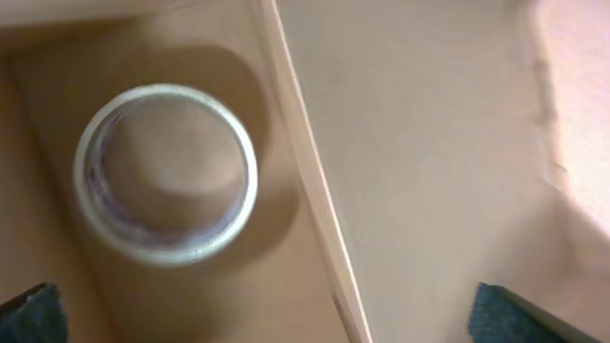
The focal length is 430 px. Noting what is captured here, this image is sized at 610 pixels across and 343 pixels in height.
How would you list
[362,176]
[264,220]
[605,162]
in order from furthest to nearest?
[264,220], [605,162], [362,176]

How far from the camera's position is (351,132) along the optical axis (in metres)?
0.150

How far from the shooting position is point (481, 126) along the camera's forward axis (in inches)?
7.15

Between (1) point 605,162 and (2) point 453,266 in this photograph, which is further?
(1) point 605,162

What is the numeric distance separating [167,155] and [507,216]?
0.168 m

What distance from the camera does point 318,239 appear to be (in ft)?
0.836

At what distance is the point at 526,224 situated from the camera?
0.192 m

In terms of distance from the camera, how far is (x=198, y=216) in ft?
0.798

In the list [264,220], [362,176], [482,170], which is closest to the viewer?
[362,176]

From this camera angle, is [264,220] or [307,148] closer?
[307,148]

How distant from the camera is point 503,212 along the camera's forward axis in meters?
0.184

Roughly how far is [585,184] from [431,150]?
0.315 feet

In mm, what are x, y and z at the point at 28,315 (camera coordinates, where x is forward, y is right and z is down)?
(77, -51, 27)

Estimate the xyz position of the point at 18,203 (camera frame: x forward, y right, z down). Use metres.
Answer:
(0.192, -0.134, 0.015)

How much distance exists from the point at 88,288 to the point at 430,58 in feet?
0.689

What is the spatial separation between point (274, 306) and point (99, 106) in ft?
0.501

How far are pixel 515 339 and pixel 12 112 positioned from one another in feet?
0.759

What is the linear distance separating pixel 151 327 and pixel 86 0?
0.186 meters

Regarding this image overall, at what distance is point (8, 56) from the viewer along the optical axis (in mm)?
205

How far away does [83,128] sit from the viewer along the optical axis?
226mm

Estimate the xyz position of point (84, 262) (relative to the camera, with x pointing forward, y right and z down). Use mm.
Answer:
(238, -124, 51)

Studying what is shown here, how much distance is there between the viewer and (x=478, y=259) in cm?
17.5

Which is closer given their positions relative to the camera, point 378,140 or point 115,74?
point 378,140
